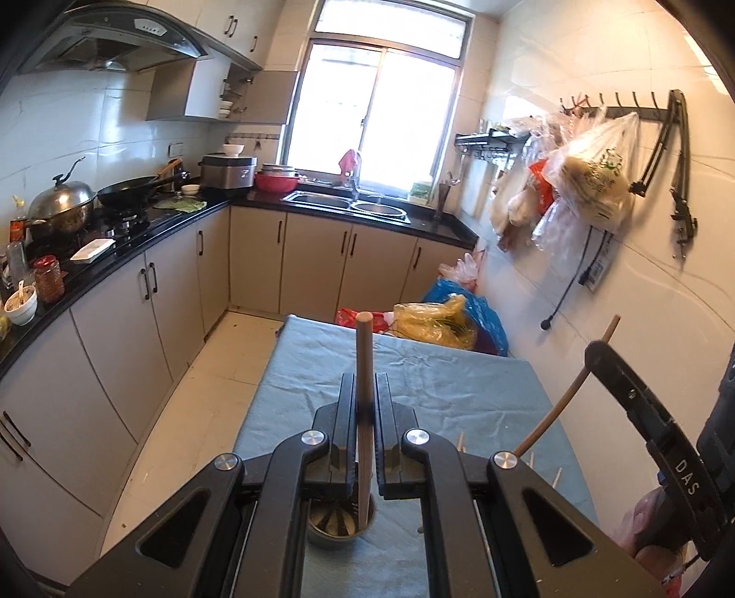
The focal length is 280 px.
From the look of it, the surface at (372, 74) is 154 centimetres from the camera.
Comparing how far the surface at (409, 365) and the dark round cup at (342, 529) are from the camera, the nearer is the dark round cup at (342, 529).
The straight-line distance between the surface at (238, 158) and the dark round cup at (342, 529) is 160 centimetres.
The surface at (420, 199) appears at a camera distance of 194 centimetres.
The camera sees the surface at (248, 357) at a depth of 148 centimetres.
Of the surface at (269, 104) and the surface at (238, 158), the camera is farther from the surface at (269, 104).
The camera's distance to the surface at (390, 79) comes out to 154 centimetres.
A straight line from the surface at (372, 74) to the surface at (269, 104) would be 77 centimetres long.
